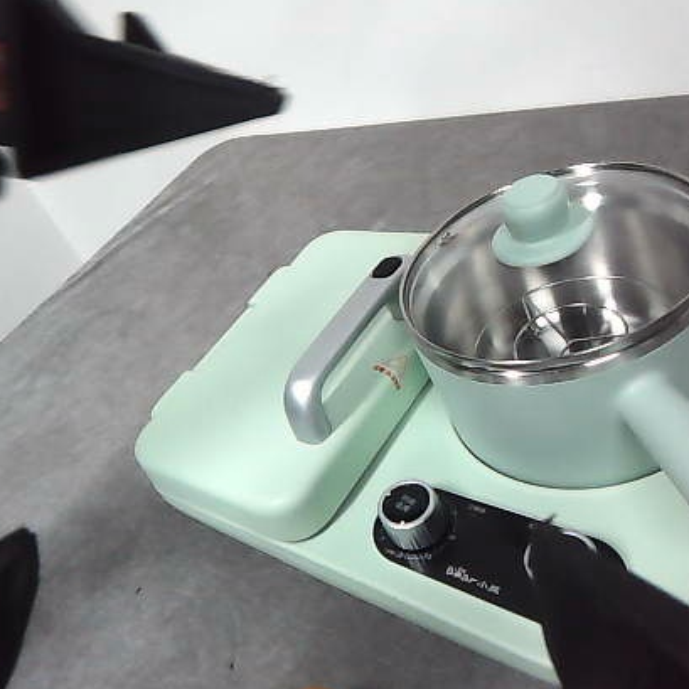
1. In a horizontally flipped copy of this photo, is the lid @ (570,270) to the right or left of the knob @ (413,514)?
Left.
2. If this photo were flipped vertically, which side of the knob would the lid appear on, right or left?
Right.
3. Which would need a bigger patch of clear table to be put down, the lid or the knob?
The lid.
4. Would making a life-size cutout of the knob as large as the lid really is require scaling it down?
No.
